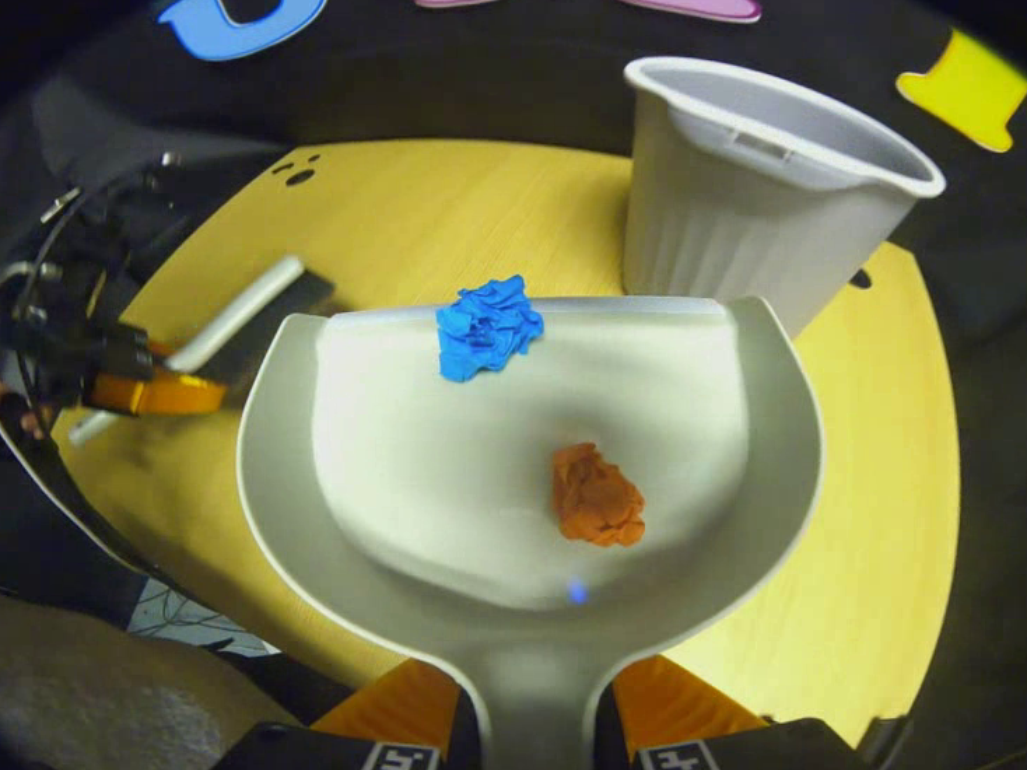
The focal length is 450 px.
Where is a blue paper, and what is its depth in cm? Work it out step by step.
Location: (493, 325)
Opposite edges: (440, 342), (536, 313)
Size in the image = √((536 − 440)² + (342 − 313)²) = 100 px
Actual size ≈ 4.2 cm
Depth = focal length × actual size / size in the image = 450 × 4.2 / 100 = 18.9 cm
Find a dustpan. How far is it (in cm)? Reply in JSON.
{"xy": [393, 461], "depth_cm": 17.4}
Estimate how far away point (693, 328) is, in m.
0.176
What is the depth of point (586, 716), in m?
0.091
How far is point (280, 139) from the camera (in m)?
0.609
